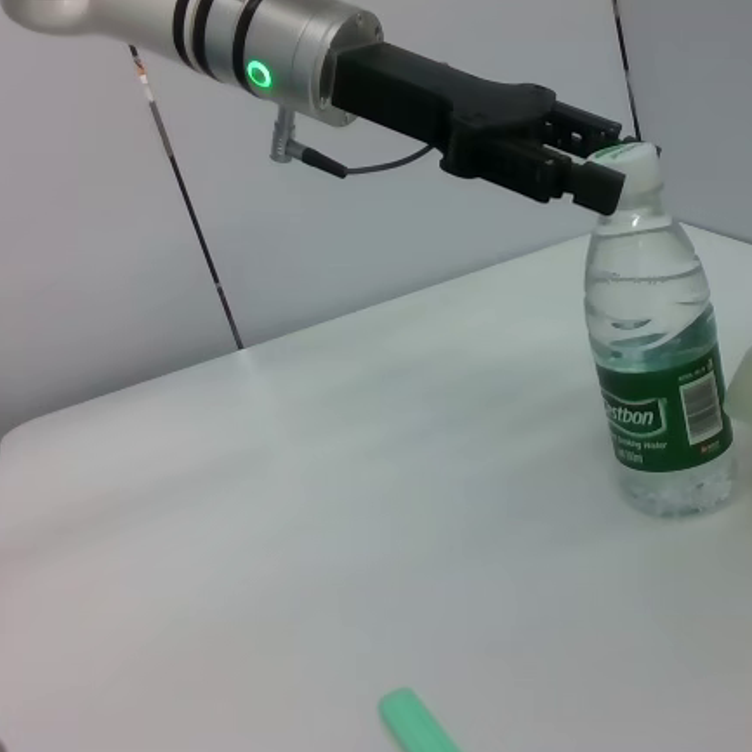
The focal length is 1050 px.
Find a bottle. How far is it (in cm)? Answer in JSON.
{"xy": [660, 365], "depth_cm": 47.5}
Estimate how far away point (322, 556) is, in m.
0.55
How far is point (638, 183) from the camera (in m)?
0.46
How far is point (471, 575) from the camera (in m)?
0.50
